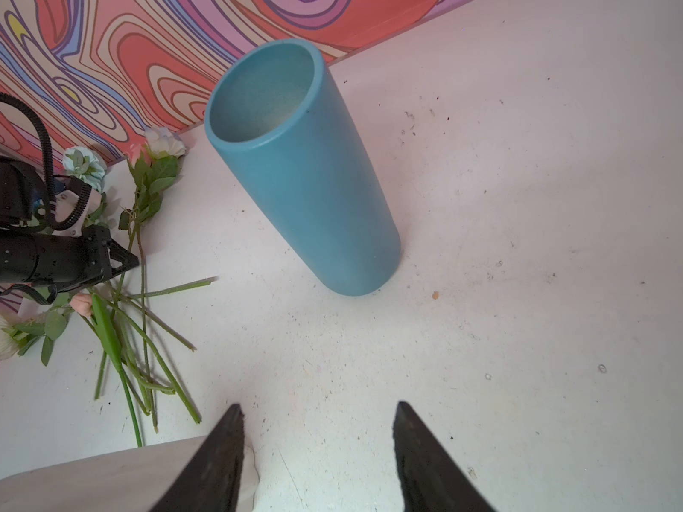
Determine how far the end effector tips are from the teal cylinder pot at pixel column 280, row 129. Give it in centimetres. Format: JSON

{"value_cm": 11.6}

